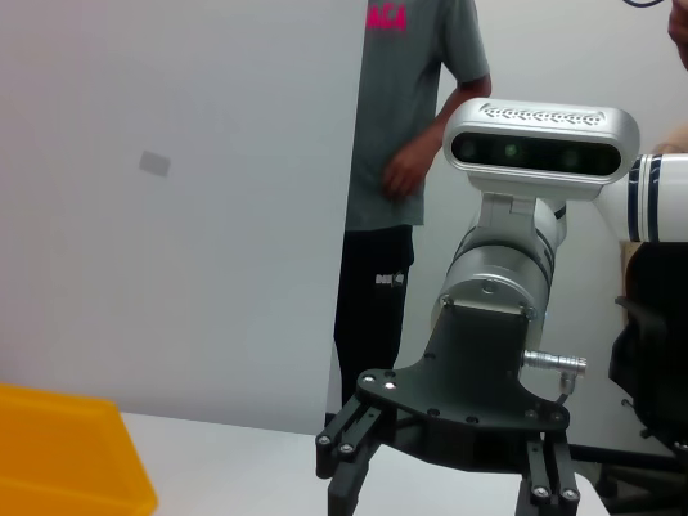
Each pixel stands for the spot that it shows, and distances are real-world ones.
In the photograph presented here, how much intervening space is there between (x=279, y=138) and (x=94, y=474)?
1.367ft

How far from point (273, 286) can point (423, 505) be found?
0.914 ft

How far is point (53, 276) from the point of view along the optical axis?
2.676ft

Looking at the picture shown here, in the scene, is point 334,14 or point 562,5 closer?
point 334,14

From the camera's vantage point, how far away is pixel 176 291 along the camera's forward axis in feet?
2.69

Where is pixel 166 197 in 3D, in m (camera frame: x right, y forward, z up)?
(-0.183, 0.806, 0.062)

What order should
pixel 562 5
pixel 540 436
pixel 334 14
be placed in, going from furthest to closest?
1. pixel 562 5
2. pixel 334 14
3. pixel 540 436

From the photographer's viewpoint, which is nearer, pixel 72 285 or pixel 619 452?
pixel 72 285

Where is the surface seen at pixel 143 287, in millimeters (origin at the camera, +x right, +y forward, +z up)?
(-211, 818, -31)

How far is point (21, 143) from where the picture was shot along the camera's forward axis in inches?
31.36

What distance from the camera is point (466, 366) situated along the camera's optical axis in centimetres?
38.3

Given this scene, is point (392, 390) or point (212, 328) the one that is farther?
point (212, 328)

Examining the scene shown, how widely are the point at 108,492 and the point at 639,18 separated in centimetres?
236.4

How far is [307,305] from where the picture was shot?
2.707ft

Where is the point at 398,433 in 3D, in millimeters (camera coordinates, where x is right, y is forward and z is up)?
(26, 377, -85)

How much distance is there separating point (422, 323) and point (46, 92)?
1964 mm

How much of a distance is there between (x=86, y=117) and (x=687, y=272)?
2.02m

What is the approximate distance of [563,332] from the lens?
8.661 feet

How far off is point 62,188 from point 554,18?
1977 mm

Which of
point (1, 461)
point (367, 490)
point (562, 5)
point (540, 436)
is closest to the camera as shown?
point (540, 436)

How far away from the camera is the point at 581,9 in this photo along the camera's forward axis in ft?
7.94

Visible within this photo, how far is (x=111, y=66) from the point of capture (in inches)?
30.99

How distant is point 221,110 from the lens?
79.4 centimetres
